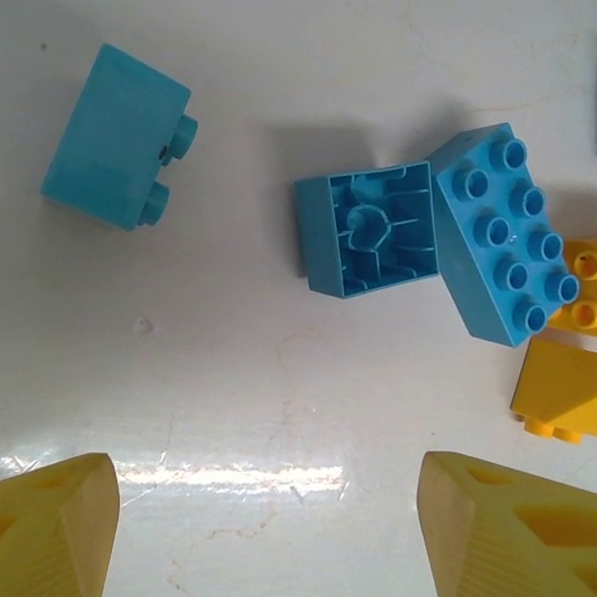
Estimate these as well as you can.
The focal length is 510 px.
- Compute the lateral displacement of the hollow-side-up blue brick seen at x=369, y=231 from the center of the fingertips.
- Right by 2.9 centimetres
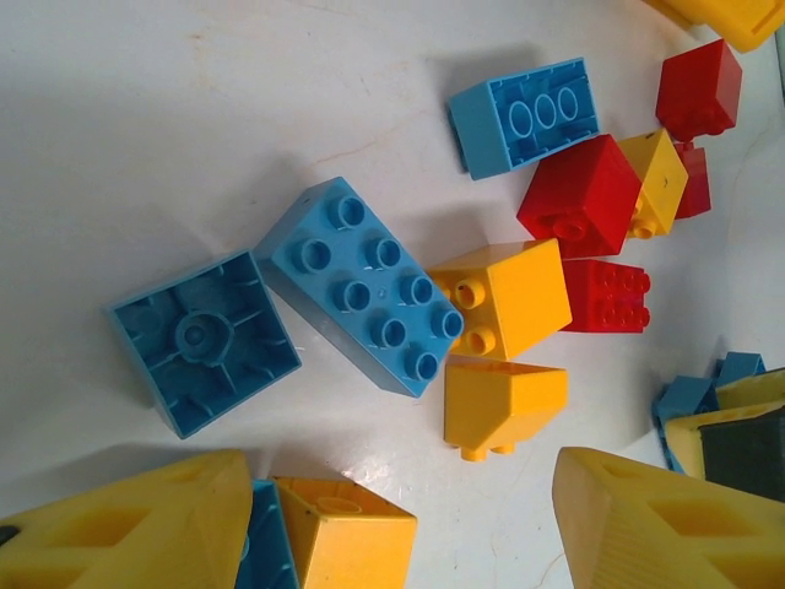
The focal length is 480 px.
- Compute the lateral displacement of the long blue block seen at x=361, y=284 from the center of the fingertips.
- Left by 1.1 centimetres
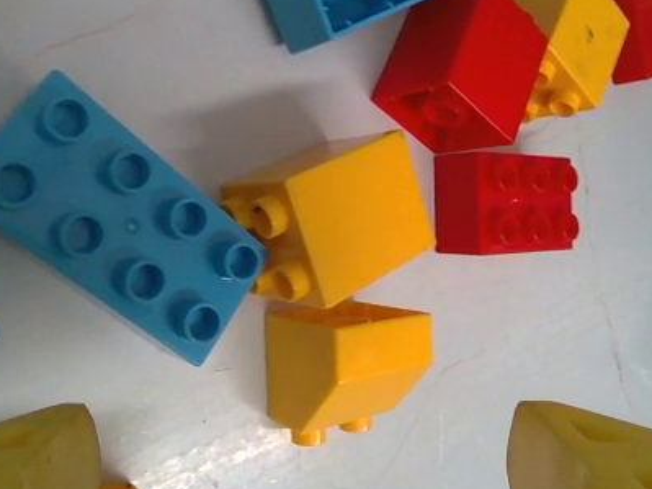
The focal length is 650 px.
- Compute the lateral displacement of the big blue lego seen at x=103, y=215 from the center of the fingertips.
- Left by 4.0 centimetres
